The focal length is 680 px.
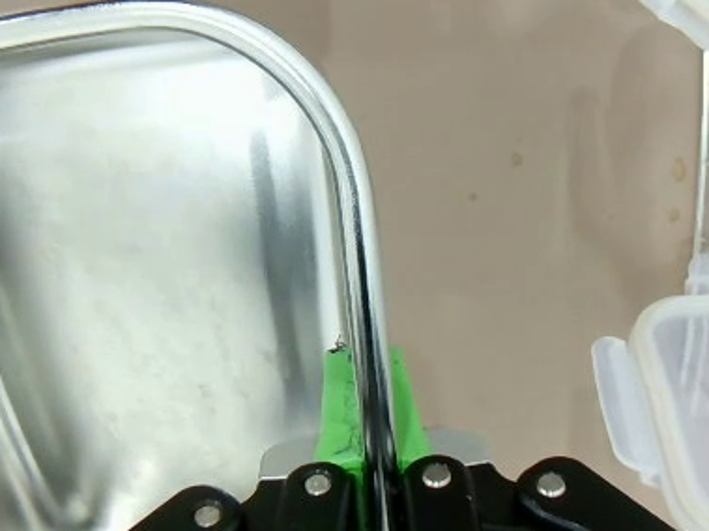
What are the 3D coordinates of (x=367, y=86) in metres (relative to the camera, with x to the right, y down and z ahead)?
(0.005, -0.081, 0.302)

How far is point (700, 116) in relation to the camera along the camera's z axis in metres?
0.284

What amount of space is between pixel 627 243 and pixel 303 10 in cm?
18.8

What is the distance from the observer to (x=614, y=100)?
0.944 feet

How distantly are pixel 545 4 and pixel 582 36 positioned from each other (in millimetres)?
22

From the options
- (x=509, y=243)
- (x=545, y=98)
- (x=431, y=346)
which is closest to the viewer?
(x=545, y=98)

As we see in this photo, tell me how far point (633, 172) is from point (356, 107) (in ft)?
0.435

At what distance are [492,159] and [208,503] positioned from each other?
0.235 m

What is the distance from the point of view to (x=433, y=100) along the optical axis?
0.985ft

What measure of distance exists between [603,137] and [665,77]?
0.134ft

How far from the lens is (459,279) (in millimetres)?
330

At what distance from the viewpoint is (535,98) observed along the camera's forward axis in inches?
11.55

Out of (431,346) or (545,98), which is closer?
(545,98)

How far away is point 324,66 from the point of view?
30.1 centimetres

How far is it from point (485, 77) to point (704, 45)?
14.6 centimetres

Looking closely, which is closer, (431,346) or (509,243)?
(509,243)

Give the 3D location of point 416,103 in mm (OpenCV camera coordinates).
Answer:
(28, -73, 302)

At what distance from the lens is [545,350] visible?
0.337 m

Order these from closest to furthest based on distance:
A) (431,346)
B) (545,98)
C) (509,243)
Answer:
(545,98) < (509,243) < (431,346)

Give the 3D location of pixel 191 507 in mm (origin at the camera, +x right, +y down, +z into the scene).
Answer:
(-27, 39, 104)

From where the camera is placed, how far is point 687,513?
0.661ft

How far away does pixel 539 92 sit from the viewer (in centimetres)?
29.2
